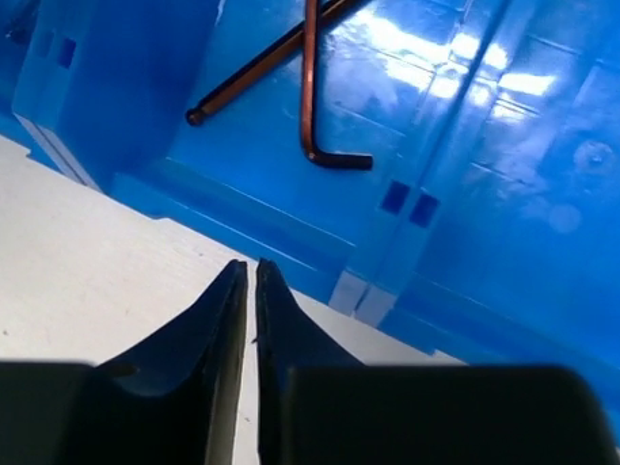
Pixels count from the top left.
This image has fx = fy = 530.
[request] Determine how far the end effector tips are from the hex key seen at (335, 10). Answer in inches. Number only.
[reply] 7.1
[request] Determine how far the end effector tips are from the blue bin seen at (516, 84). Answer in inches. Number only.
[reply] 7.6
